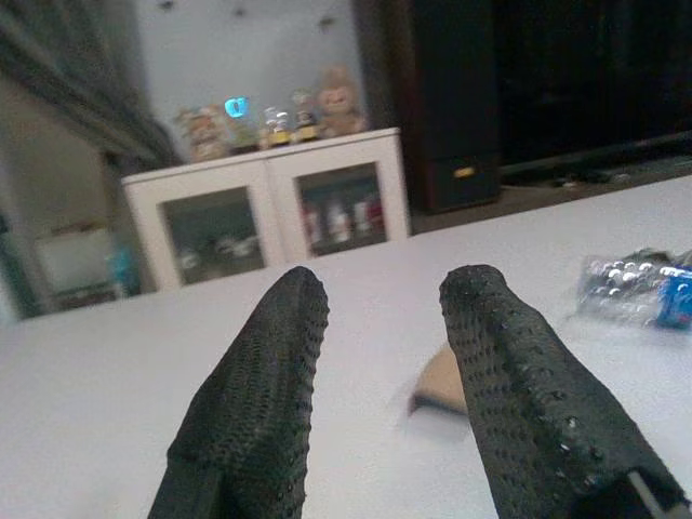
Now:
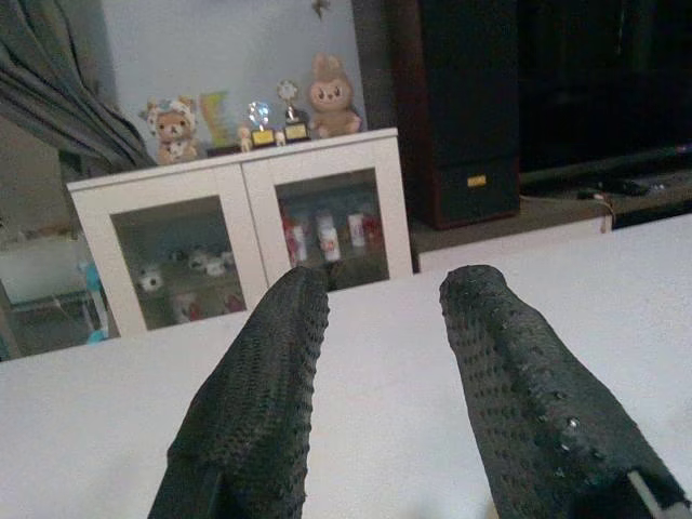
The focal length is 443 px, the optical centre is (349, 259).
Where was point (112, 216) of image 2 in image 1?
[158, 206]
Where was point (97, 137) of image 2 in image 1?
[135, 140]
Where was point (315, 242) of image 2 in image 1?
[327, 226]
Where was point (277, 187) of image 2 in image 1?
[294, 179]
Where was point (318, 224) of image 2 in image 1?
[330, 211]
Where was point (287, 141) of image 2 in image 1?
[299, 140]
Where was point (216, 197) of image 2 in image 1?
[244, 188]
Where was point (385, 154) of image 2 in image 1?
[385, 150]
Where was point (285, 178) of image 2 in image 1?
[301, 172]
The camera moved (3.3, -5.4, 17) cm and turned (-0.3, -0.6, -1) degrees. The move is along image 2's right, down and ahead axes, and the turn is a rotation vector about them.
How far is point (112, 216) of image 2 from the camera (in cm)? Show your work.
In image 1: (158, 206)
Lens distortion: small
Corrected for the turn = (158, 206) rotated by (0.3, 0.6, 1) degrees = (164, 201)
Shift in x = 164 - 112 = 52 px
Pixels from centre = 164 - 349 = -185 px
Depth = (focal length * move right - pixels from centre * move ahead) / shift = (443 * 3.3 - (-185) * 17) / 52 = (1461.9 - (-3145)) / 52 = 4606.9 / 52 = 88.6 cm
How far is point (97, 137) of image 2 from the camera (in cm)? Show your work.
In image 1: (135, 140)
Lens distortion: small
Corrected for the turn = (135, 140) rotated by (0.3, 0.6, 1) degrees = (143, 134)
Shift in x = 143 - 97 = 46 px
Pixels from centre = 143 - 349 = -206 px
Depth = (focal length * move right - pixels from centre * move ahead) / shift = (443 * 3.3 - (-206) * 17) / 46 = (1461.9 - (-3502)) / 46 = 4963.9 / 46 = 107.9 cm
